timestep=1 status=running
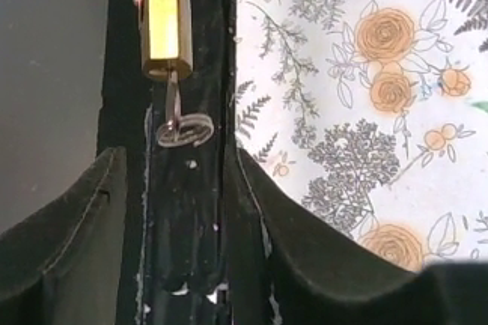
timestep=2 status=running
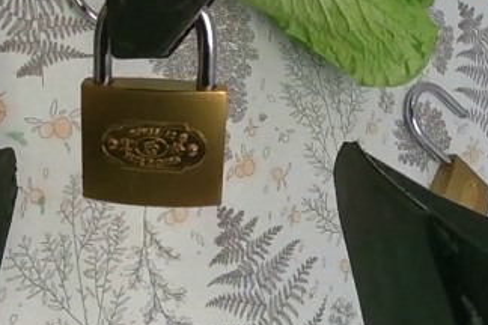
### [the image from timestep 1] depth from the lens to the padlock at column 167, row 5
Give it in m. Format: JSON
{"result_m": 0.135}

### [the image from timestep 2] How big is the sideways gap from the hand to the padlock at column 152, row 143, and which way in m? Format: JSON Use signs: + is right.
{"right_m": -0.006}

